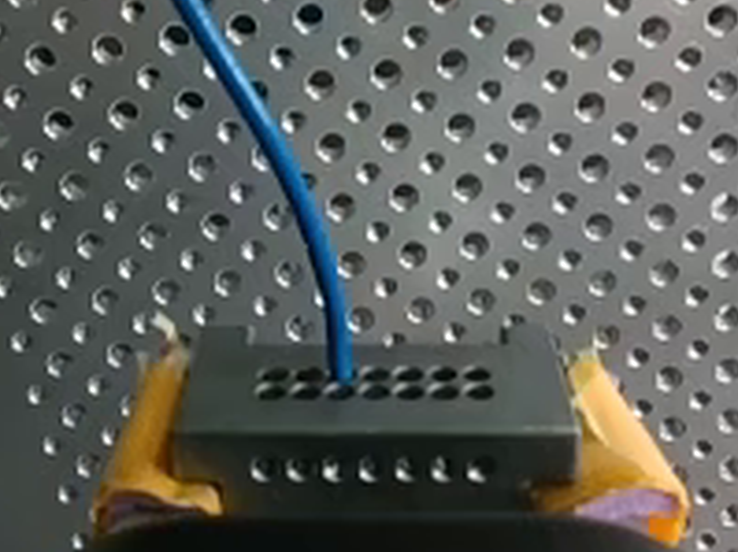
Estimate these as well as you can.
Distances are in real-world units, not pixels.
Q: Can you estimate how far pixel (205, 172) is from pixel (621, 64)?
A: Approximately 5.2 in
Q: Can you estimate how far pixel (38, 105) is from pixel (713, 64)?
A: Approximately 8.0 in
Q: Can you estimate how far pixel (35, 331) is from pixel (94, 283)?
A: Approximately 1.1 in
Q: What distance separates pixel (35, 331) from the camera?
A: Approximately 14.3 in
Q: distance from camera to pixel (205, 172)?
A: Approximately 13.6 in
Q: For this image, determine the depth of pixel (721, 361).
A: Approximately 15.0 in
Q: Estimate depth: pixel (621, 64).
A: Approximately 13.4 in
Q: How far back from the lens is pixel (38, 105)?
A: Approximately 13.1 in
